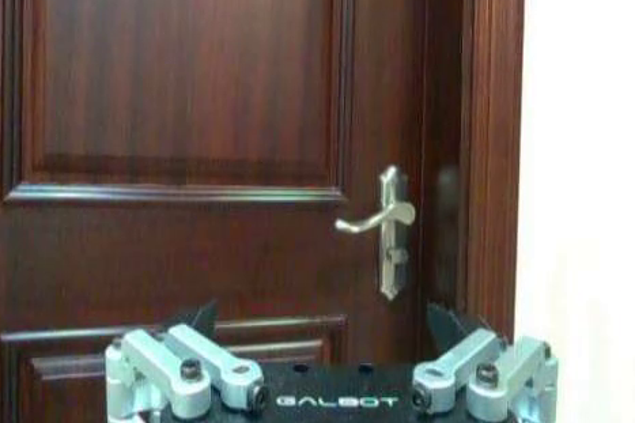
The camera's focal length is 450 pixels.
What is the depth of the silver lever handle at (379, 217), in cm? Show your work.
Actual size ~ 11.2 cm
Opposite edges: (335, 225), (415, 211)
Apparent size = sqrt((415 - 335)**2 + (225 - 211)**2) = 81 px
Distance = focal length * actual size / apparent size = 450 * 11.2 / 81 = 62.2 cm
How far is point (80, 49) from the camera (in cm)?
55.7
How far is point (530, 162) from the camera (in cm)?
59.9
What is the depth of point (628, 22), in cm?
63.5
